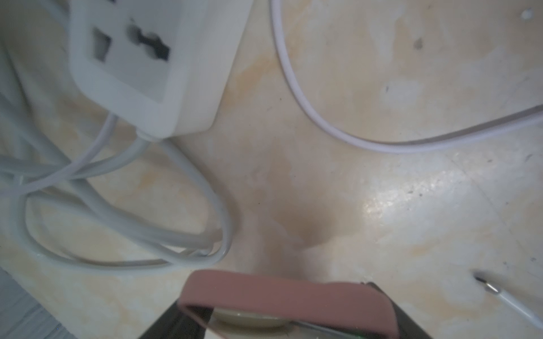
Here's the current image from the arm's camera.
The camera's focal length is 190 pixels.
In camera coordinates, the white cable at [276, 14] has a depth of 3.1 inches.
